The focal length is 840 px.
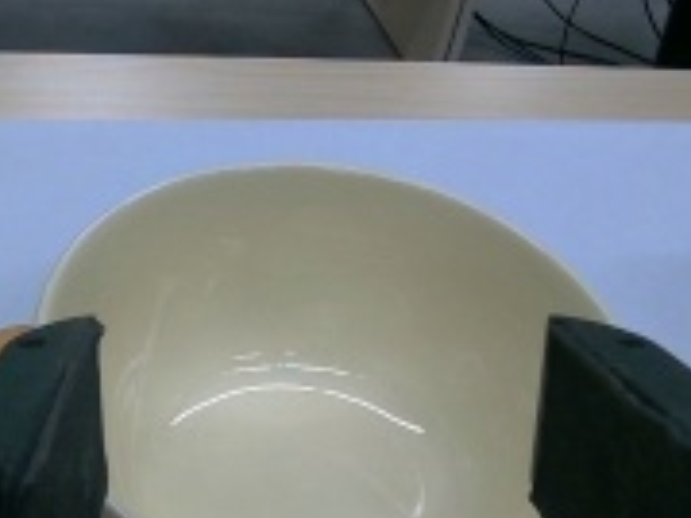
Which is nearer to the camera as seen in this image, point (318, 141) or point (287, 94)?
point (318, 141)

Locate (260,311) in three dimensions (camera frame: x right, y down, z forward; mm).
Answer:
(-22, 14, 216)

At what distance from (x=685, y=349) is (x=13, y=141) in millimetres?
257

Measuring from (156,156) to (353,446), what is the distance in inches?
6.40

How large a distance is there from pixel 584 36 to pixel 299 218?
218.0cm

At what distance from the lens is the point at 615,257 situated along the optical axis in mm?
331

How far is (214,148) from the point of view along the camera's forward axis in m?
0.339

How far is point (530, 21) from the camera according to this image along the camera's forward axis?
2.257 meters

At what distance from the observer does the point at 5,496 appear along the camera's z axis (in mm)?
65

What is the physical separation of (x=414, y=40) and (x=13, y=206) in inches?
68.53

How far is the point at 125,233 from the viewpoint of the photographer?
186 millimetres

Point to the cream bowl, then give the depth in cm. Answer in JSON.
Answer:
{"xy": [326, 415], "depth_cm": 21.9}

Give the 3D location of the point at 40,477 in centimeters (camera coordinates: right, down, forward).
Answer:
(-2.7, 1.9, 7.1)

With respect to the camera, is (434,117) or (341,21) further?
(341,21)

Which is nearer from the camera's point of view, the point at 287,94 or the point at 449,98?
the point at 287,94

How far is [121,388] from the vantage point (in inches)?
7.52

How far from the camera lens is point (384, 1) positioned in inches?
82.35

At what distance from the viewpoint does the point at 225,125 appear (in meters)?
0.354
